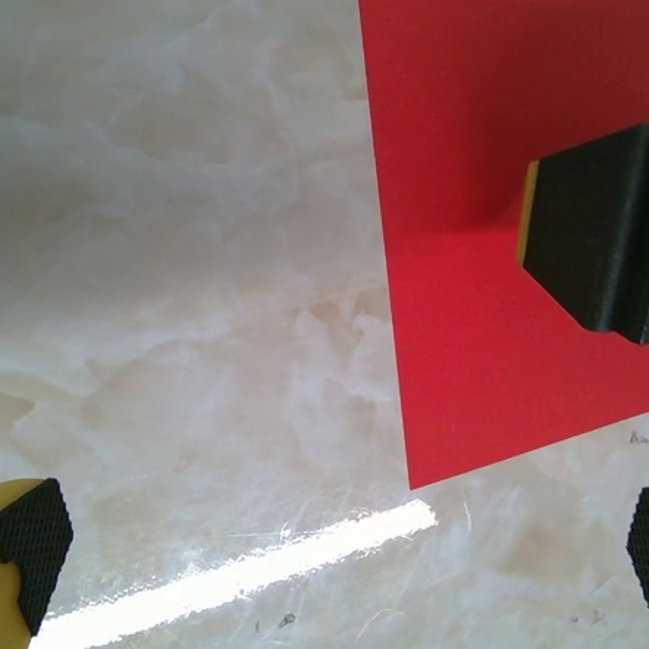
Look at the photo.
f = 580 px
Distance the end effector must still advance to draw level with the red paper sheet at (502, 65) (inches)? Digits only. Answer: 7.1
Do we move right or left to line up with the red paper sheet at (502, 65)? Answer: right
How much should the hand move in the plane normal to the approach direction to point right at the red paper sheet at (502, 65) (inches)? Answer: right: 2.4 and up: 2.2
